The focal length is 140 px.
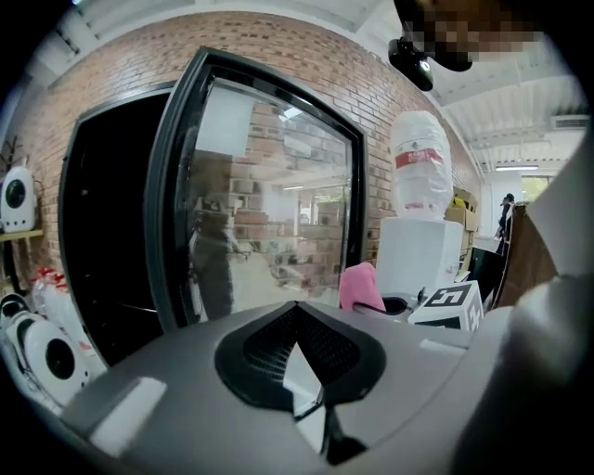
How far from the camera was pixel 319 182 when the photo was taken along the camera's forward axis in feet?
0.839

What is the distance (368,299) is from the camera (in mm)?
211

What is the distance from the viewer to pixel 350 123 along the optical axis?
9.66 inches

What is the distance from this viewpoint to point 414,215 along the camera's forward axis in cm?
43.9

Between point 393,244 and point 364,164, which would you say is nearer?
point 364,164

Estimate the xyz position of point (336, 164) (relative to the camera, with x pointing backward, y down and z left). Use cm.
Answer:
(-27.2, -14.8, -8.5)

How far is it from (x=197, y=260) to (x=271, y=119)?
0.231 metres

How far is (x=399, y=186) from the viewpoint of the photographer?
0.488 metres

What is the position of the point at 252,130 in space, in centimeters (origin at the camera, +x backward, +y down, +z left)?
(-17.2, -15.2, 6.3)

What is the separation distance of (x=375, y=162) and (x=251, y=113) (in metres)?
0.780

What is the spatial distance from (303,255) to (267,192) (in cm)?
12.8

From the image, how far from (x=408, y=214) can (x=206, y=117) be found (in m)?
0.652

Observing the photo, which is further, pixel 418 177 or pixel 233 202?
pixel 418 177

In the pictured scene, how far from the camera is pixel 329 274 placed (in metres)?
0.298

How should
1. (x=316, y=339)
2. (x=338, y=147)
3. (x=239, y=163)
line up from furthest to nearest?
(x=338, y=147) > (x=239, y=163) > (x=316, y=339)

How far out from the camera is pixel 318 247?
27.3 cm

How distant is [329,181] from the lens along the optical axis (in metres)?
0.267
